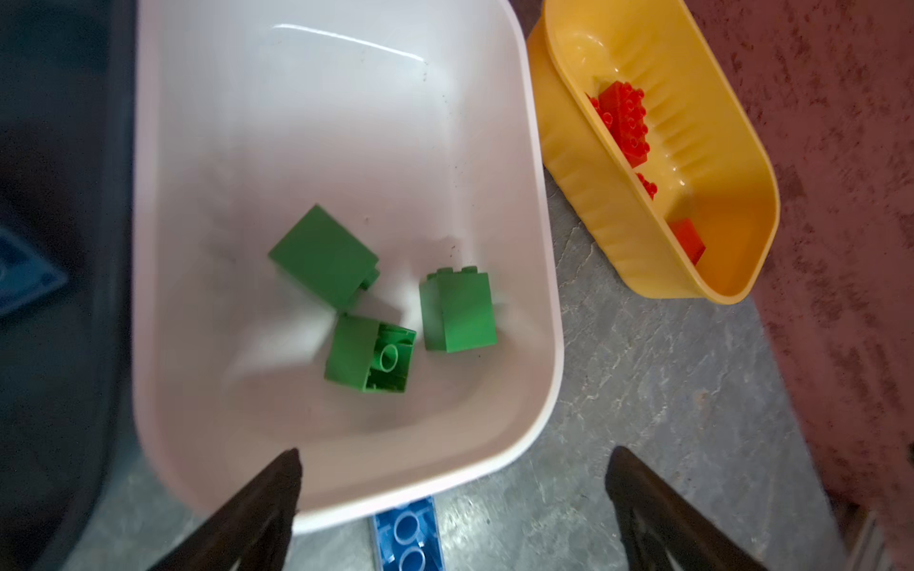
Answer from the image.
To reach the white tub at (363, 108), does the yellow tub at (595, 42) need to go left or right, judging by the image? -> left
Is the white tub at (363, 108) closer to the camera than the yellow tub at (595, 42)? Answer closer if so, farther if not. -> closer
